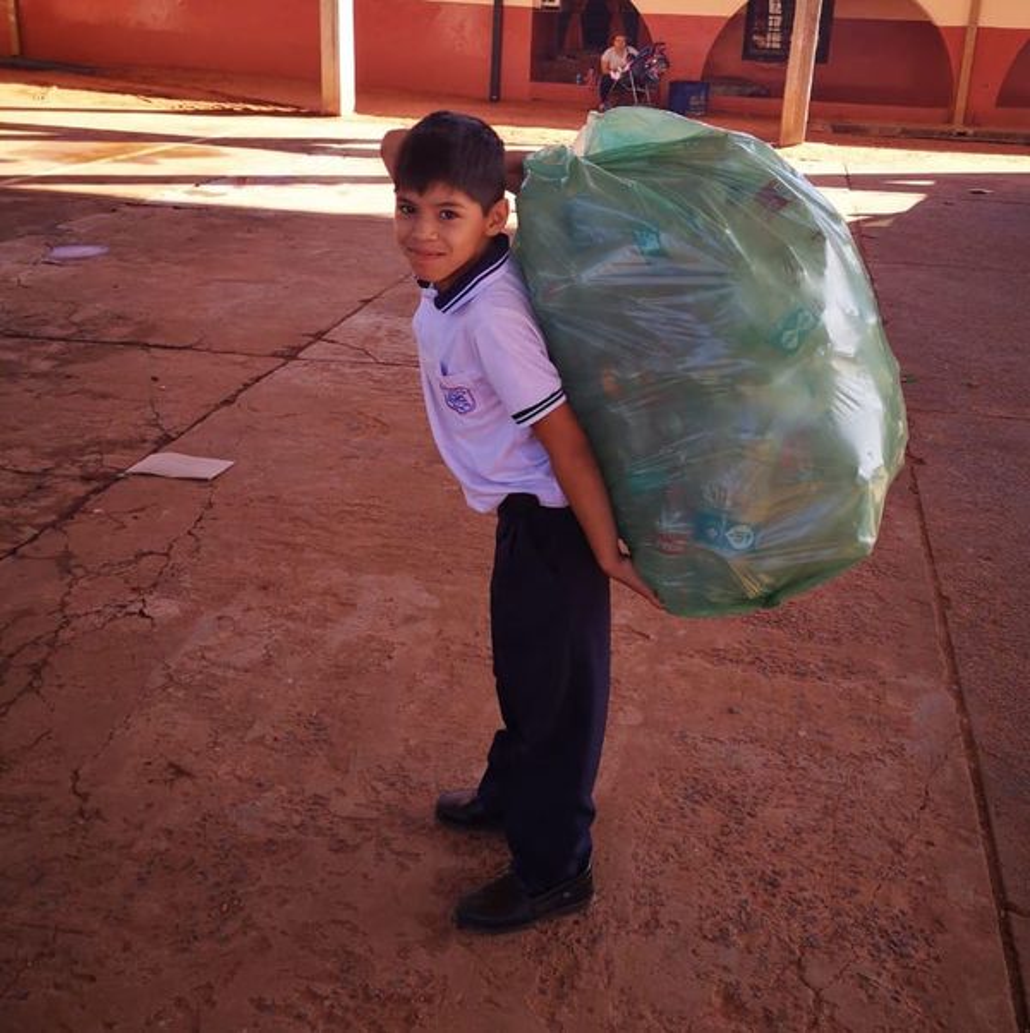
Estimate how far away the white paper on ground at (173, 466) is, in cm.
369.7
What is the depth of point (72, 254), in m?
6.605
